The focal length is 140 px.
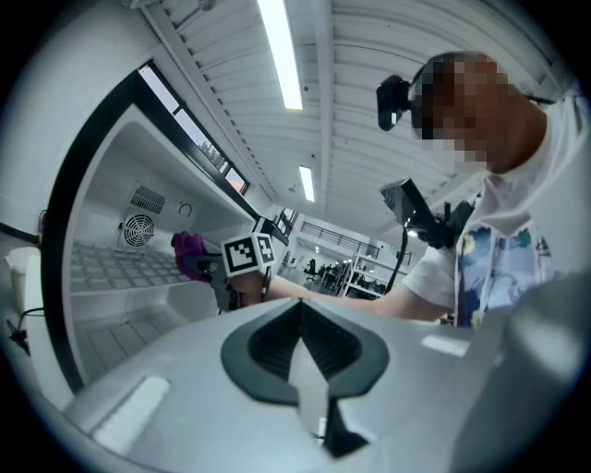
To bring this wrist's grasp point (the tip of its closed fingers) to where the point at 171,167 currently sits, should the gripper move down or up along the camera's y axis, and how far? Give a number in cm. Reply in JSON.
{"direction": "up", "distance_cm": 13.5}

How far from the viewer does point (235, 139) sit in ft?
7.287

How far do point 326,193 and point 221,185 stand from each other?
3.077 m

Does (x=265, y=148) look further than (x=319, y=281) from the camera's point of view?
No

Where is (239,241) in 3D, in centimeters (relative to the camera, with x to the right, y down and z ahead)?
(-9.9, 1.7, 23.6)

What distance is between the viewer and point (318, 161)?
87.10 inches

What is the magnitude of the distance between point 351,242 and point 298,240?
1767 mm

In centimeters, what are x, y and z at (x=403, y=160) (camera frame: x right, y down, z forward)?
(139.2, -93.4, 143.8)

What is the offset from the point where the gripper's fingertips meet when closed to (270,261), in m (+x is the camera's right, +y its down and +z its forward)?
(-0.058, 0.005, 0.155)

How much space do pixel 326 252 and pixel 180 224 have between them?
453.8 centimetres

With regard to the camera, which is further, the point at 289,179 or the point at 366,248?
the point at 366,248

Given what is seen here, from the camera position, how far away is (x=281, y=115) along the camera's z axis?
155.5 centimetres

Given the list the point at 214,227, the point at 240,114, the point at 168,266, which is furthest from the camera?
the point at 240,114

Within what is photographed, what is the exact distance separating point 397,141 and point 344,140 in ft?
2.168

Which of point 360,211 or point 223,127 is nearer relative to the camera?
point 223,127

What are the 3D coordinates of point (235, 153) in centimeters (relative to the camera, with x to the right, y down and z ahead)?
(-121.7, -159.2, 250.0)

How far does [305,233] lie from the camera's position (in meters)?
4.571

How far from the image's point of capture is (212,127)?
1.851 meters

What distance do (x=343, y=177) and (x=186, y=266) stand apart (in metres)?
2.594

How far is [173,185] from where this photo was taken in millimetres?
264

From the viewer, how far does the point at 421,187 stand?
1.665 m

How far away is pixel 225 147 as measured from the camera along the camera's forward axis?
2.342 meters

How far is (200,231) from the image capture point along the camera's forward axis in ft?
1.191

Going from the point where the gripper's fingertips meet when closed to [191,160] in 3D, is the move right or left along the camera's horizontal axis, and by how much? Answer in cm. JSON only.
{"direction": "left", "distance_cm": 12.8}

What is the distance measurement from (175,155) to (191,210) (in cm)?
29.7

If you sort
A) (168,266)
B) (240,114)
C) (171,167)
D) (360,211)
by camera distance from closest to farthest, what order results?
(171,167) < (168,266) < (240,114) < (360,211)

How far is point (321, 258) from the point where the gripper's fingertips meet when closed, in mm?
4668
